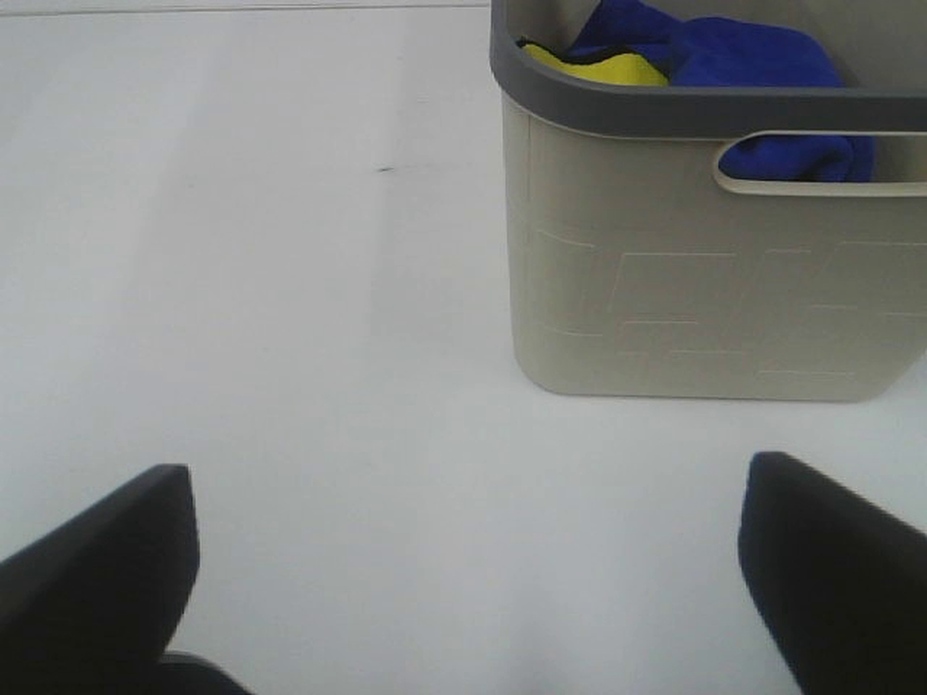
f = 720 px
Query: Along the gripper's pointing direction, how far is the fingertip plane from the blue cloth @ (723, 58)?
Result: 37.5 cm
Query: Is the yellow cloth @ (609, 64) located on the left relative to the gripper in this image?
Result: no
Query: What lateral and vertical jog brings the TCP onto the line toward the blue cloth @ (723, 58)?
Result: 16.8 cm to the right, 6.4 cm up
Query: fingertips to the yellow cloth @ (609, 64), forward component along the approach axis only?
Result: 40.2 cm
